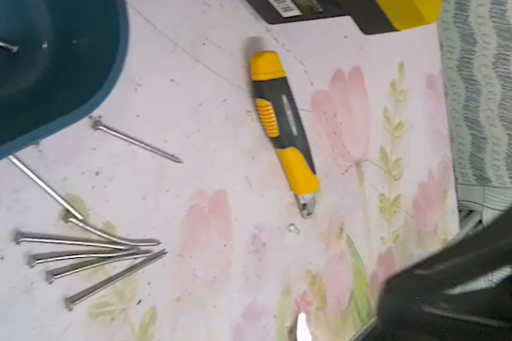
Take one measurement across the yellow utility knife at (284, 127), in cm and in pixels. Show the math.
True span: about 15.4 cm
Edge pixels: (256, 52), (314, 207)
Span in pixels = sqrt((314 - 256)^2 + (207 - 52)^2) = 165 px
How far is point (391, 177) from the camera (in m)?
0.620
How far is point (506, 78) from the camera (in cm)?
76.7
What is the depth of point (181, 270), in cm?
38.2
